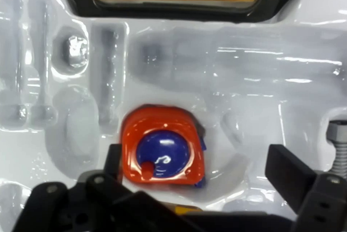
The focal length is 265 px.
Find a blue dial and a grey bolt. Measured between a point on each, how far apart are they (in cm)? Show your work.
Blue dial: pixel (162, 145), depth ≈ 17.2 cm
Grey bolt: pixel (343, 145), depth ≈ 16.7 cm
Difference in the image plane ≈ 11.4 cm
Depth difference = 17.2 − 16.7 = 0.5 cm
Total distance = √(difference in the image plane² + depth difference²) = √(11.4² + 0.5²) = 11.4 cm
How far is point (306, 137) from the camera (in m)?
0.18
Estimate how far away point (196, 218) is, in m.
0.09
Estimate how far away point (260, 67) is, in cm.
18.4
